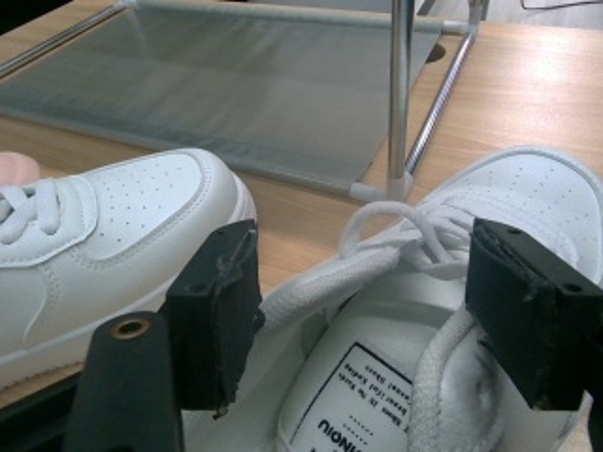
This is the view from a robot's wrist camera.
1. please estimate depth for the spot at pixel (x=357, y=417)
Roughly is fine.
Close to 0.13 metres.
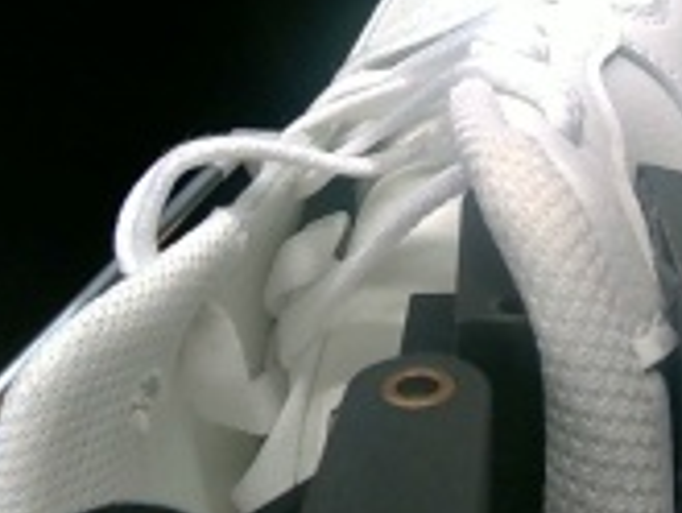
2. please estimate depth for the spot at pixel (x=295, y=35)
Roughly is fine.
Close to 1.49 metres.
